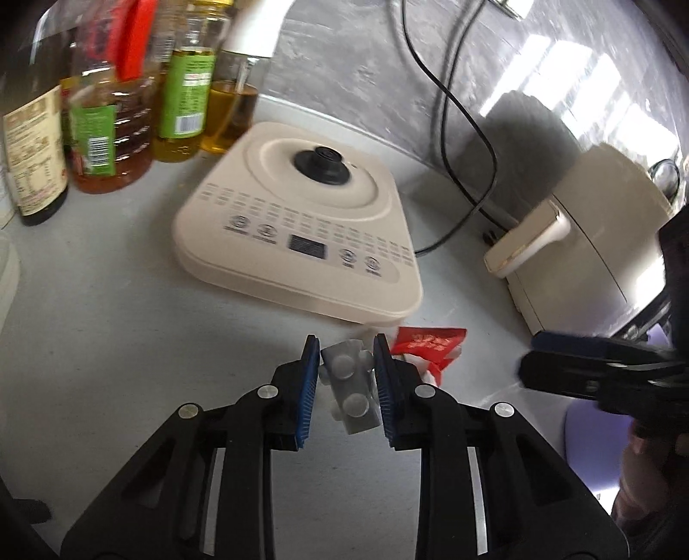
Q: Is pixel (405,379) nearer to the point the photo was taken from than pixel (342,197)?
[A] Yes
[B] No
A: A
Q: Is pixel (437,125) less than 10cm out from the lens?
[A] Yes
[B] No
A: B
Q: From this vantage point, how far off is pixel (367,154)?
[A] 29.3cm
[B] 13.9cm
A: A
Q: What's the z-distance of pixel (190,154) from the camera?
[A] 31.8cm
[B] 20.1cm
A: B
